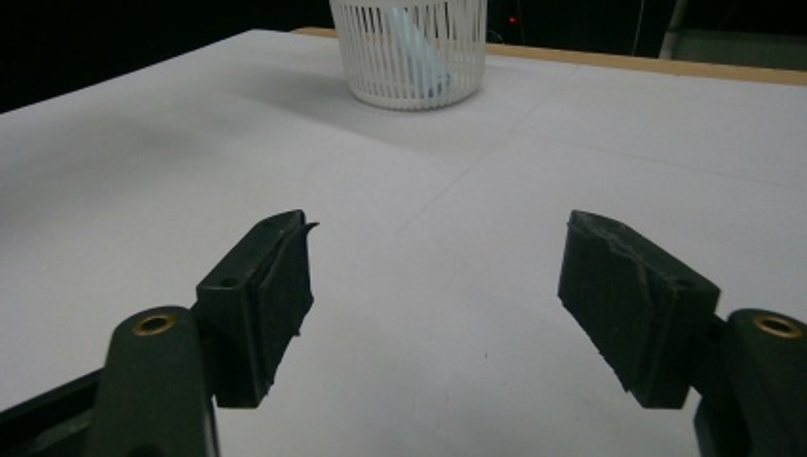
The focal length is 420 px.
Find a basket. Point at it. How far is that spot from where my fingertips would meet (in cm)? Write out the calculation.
Where the fingertips would meet: at (435, 252), depth ≈ 11.2 cm
Basket: at (381, 58), depth ≈ 31.6 cm
Ahead = object depth − fingertip depth = 31.6 − 11.2 = 20.4 cm
Right of the fingertips ≈ -2.5 cm
Down from the fingertips ≈ -13.7 cm
Distance = √(ahead² + right² + down²) = √(20.4² + (-2.5)² + (-13.7)²) = 24.7 cm
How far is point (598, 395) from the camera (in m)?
0.144
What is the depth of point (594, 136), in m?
0.278
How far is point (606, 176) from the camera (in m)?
0.242
